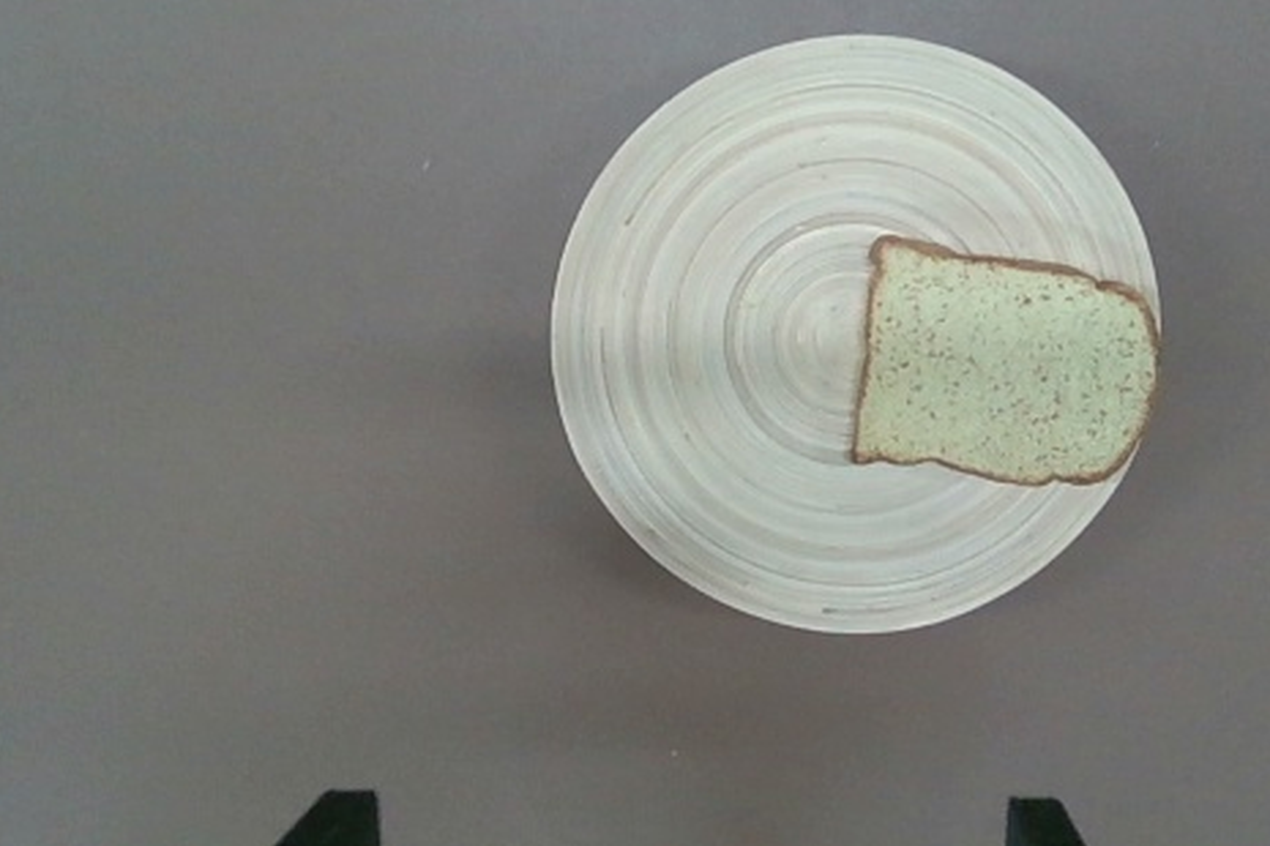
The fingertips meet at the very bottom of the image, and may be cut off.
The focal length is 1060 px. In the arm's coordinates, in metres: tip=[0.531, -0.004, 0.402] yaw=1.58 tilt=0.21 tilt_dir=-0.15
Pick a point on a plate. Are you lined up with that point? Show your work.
Plate: pixel (716, 271)
Where the gripper would land: (769, 310)
Offset right in the image ≈ -0.026 m
Offset up in the image ≈ 0.021 m
Image right, in the arm's axes = (cos(yaw), sin(yaw)) = (cos(1.58), sin(1.58)) = (-0.009, 1.000)
Image up, in the arm's axes = (-sin(yaw), cos(yaw)) = (-1.000, -0.009)
Move = offset right * image right + offset up * image up = -0.026 * (-0.009, 1.000) + 0.021 * (-1.000, -0.009) = (-0.021, -0.026) m
New position = tip + move = (0.531, -0.004) + (-0.021, -0.026) = (0.510, -0.030) m
Length of the move = sqrt((-0.021)^2 + (-0.026)^2) = 0.033 m
Lined up (within 0.02 m)? 0.033 >= 0.02, so no
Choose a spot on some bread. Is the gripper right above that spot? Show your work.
Bread: pixel (1009, 372)
Where the gripper would land: (769, 310)
Offset right in the image ≈ 0.118 m
Offset up in the image ≈ -0.026 m
Image right, in the arm's axes = (cos(yaw), sin(yaw)) = (cos(1.58), sin(1.58)) = (-0.009, 1.000)
Image up, in the arm's axes = (-sin(yaw), cos(yaw)) = (-1.000, -0.009)
Move = offset right * image right + offset up * image up = 0.118 * (-0.009, 1.000) + (-0.026) * (-1.000, -0.009) = (0.025, 0.118) m
New position = tip + move = (0.531, -0.004) + (0.025, 0.118) = (0.556, 0.114) m
Length of the move = sqrt(0.025^2 + 0.118^2) = 0.121 m
Lined up (within 0.02 m)? 0.121 >= 0.02, so no
